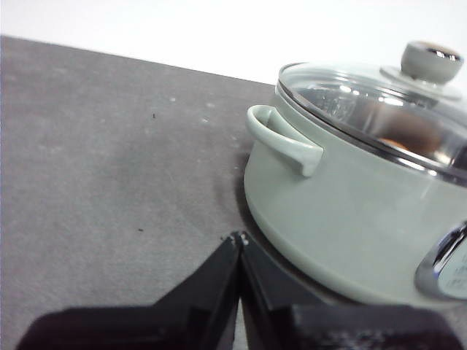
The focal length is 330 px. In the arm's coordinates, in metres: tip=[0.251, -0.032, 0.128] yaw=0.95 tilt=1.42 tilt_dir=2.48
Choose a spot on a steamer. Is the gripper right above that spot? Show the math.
Steamer: at (350, 212)
Spot straight below the gripper: below the image
Offset right in the image ~ 0.087 m
Offset up in the image ~ 0.084 m
Image right, in the arm's axes = (cos(yaw), sin(yaw)) = (cos(0.95), sin(0.95)) = (0.582, 0.813)
Image up, in the arm's axes = (-sin(yaw), cos(yaw)) = (-0.813, 0.582)
Move = offset right * image right + offset up * image up = 0.087 * (0.582, 0.813) + 0.084 * (-0.813, 0.582) = (-0.018, 0.120) m
Target = tip + move = (0.251, -0.032) + (-0.018, 0.120) = (0.233, 0.088) m
Length of the move = sqrt((-0.018)**2 + 0.120**2) = 0.121 m
Lined up (within 0.02 m)? 0.121 >= 0.02, so no
